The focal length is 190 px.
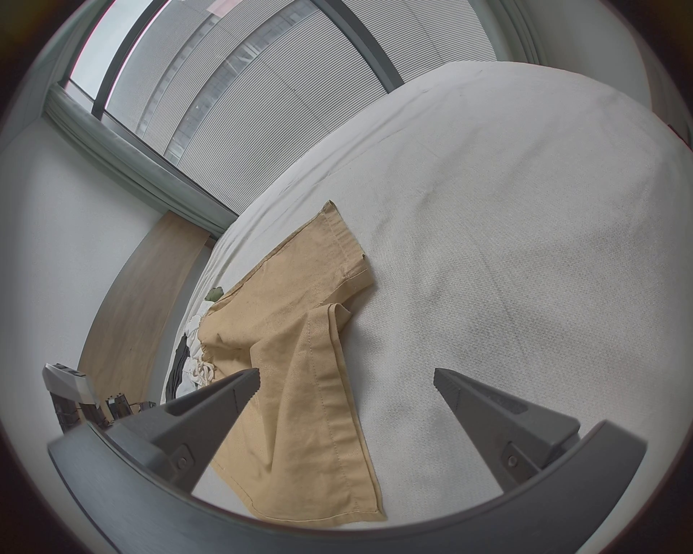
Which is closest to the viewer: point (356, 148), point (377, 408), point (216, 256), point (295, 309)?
point (377, 408)

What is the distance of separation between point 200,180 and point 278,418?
1612 mm

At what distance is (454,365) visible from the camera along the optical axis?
0.108 m

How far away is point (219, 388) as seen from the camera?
60 mm

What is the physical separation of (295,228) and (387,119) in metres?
0.425

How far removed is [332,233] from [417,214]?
0.430 feet

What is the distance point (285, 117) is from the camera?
2.808ft

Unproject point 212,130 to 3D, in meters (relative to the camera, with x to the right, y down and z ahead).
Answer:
(-0.870, -0.971, 0.849)

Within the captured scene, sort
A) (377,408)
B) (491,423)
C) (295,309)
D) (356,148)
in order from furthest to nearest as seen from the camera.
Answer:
(356,148), (295,309), (377,408), (491,423)

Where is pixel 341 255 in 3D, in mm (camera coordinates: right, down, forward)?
(-4, -28, 230)

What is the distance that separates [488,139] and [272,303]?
39.6 cm

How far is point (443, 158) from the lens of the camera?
0.701ft

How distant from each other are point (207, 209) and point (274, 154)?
621mm

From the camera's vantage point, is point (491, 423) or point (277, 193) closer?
point (491, 423)

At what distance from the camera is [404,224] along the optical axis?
7.88 inches

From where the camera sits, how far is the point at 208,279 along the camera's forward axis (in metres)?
0.796

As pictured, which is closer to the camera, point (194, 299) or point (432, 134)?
point (432, 134)

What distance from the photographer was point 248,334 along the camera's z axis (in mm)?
214

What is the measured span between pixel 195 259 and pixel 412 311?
4.772 ft

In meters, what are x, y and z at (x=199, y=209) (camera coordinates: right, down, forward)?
(-1.049, -0.493, 1.082)

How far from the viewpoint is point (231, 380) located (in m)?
0.071

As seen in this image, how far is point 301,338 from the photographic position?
0.154m

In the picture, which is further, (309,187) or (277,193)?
(277,193)
